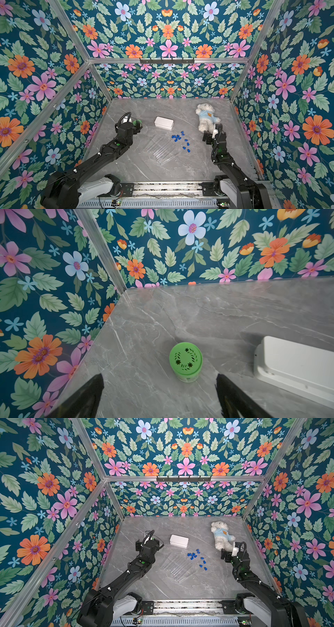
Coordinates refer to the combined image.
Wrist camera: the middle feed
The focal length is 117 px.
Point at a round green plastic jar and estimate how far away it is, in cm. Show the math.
Pixel: (186, 363)
Edges: (173, 370), (201, 353)
Apparent size = sqrt((201 - 173)**2 + (370 - 353)**2) = 33 px
Actual size ~ 6.6 cm
Depth = focal length * actual size / apparent size = 117 * 6.6 / 33 = 23.4 cm
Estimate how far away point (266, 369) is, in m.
0.205
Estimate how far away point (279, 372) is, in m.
0.193
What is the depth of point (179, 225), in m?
0.387
